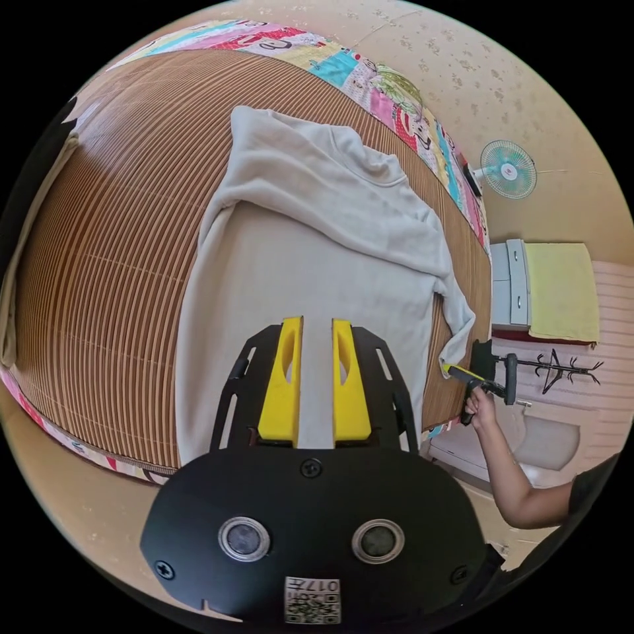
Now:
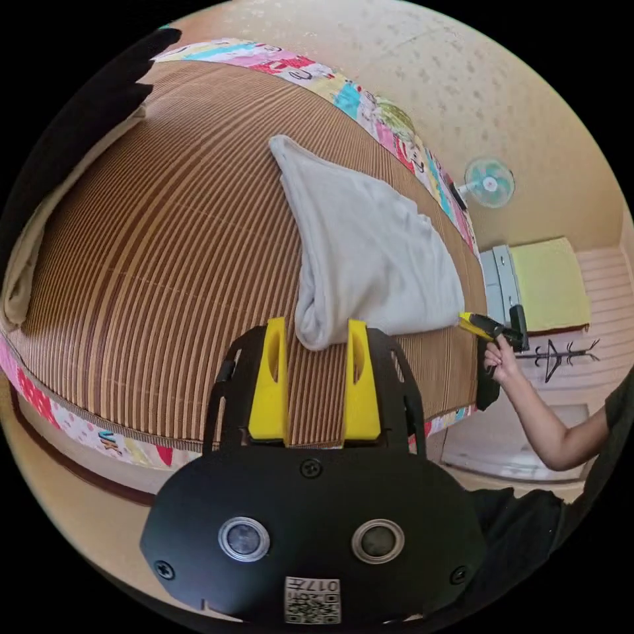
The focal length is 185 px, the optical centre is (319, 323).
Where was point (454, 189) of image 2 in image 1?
[468, 172]
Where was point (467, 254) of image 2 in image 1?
[475, 247]
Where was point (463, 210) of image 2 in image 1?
[477, 196]
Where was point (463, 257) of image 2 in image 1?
[469, 251]
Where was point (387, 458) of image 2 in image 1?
on the gripper
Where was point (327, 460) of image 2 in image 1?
on the gripper
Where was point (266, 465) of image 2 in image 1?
on the gripper
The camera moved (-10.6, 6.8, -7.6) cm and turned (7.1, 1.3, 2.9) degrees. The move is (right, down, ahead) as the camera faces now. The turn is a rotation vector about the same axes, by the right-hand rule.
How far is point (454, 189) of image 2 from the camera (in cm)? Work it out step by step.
Same point in image 1: (468, 172)
Lens distortion: too large to triangulate
Estimated depth ≈ 90.7 cm
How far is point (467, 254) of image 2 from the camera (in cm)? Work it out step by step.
Same point in image 1: (475, 247)
Lens distortion: too large to triangulate
Estimated depth ≈ 77.8 cm
